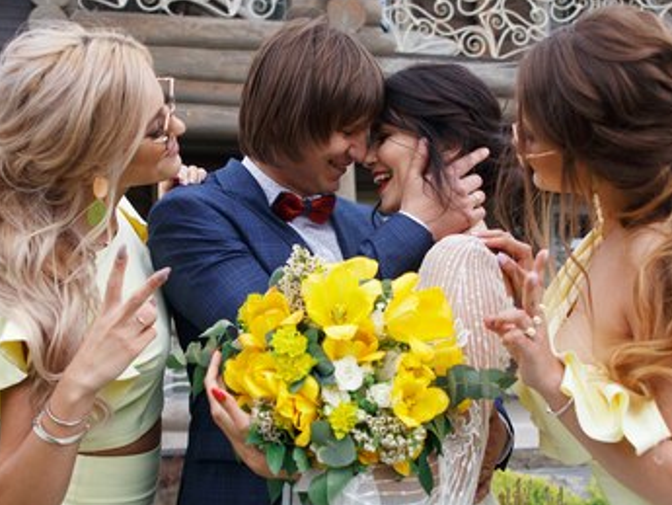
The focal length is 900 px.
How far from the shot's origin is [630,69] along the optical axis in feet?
5.04

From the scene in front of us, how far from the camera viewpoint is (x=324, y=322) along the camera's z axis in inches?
55.9

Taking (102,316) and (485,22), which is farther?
(485,22)

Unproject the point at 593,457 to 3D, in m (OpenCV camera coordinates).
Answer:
(0.44, 0.35, 1.54)

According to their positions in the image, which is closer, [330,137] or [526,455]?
[330,137]

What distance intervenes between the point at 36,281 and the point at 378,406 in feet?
2.31

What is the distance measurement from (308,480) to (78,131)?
778 mm

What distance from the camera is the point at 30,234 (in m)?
1.71

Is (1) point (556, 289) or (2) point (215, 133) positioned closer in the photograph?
(1) point (556, 289)

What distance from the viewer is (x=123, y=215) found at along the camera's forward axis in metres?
2.17

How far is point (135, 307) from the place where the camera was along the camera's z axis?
159 cm

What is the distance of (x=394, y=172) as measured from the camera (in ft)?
6.32

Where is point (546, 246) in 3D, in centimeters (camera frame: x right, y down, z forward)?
(44, -1, 185)

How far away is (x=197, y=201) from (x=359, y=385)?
0.58 metres

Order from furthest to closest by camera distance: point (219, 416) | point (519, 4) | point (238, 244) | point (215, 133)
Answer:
point (519, 4)
point (215, 133)
point (238, 244)
point (219, 416)

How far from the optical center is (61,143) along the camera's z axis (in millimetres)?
1708

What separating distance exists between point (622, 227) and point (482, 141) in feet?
1.35

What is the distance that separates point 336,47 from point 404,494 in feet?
2.83

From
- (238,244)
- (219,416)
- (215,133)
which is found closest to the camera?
(219,416)

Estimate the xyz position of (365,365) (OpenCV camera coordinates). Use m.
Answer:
(0.05, 0.18, 1.43)

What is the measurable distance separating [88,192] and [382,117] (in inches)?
24.9

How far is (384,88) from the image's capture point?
1942mm

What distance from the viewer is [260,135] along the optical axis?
184cm
